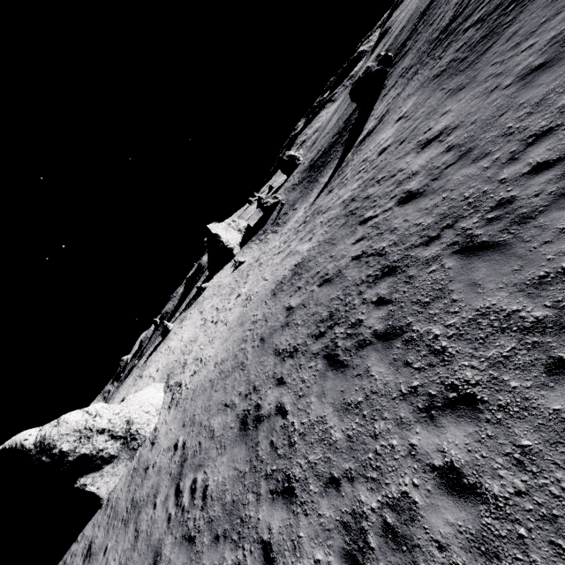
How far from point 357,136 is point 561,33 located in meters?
26.4

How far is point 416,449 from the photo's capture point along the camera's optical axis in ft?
14.4

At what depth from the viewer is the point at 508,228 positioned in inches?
209

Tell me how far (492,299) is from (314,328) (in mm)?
5377

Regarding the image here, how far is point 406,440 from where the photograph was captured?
15.1 feet

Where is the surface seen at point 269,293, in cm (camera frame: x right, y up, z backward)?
(-78, -67, -1720)

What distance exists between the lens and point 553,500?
2932mm

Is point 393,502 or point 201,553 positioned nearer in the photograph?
point 393,502

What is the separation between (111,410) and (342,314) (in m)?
15.9

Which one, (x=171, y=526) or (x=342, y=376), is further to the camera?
(x=171, y=526)

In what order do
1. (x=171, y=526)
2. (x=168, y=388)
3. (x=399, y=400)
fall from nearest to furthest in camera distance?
1. (x=399, y=400)
2. (x=171, y=526)
3. (x=168, y=388)

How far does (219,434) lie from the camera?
10.3 meters

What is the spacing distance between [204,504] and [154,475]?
575cm

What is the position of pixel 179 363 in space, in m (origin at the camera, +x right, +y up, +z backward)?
(-8.79, -6.90, -24.14)

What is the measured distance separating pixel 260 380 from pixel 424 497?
698 cm

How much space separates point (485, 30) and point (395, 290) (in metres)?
13.8

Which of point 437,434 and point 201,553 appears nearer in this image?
point 437,434

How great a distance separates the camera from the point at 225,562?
20.7ft

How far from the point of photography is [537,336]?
12.8 ft

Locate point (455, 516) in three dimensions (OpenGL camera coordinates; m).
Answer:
(2.16, -2.92, -3.52)

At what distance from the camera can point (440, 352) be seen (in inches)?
196

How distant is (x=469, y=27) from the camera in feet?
47.9

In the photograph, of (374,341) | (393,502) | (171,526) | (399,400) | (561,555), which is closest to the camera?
(561,555)
